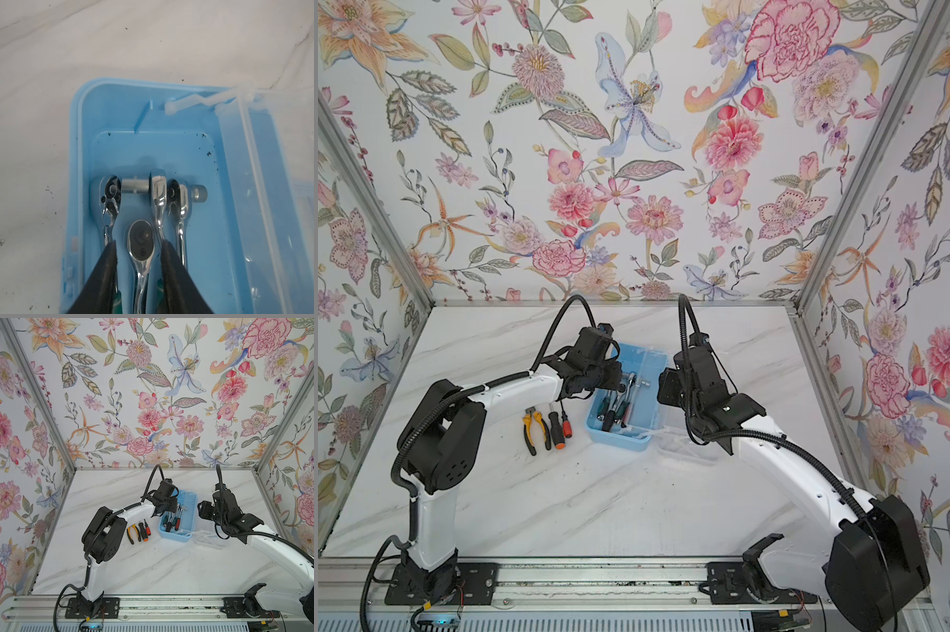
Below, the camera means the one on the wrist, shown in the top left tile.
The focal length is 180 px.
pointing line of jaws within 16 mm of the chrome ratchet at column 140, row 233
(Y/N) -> N
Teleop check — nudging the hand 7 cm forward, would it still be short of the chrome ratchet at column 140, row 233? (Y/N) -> N
